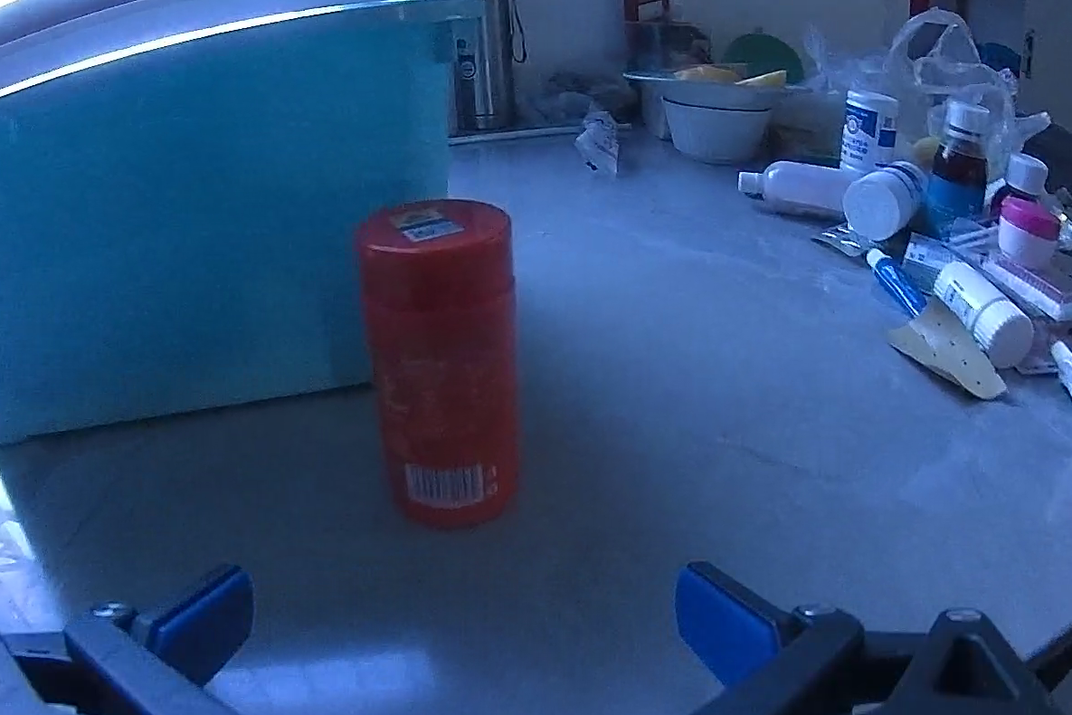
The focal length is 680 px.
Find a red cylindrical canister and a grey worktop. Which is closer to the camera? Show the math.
Red cylindrical canister: pixel (441, 364), depth ≈ 20.1 cm
Grey worktop: pixel (656, 436), depth ≈ 27.5 cm
Depths: 20.1 < 27.5
Closer to the camera: red cylindrical canister
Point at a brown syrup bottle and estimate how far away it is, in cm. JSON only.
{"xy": [959, 169], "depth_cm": 36.3}
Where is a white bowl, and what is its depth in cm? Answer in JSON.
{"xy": [715, 119], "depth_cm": 56.9}
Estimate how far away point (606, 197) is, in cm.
52.7
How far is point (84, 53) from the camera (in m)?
0.666
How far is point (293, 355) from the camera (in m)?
0.293
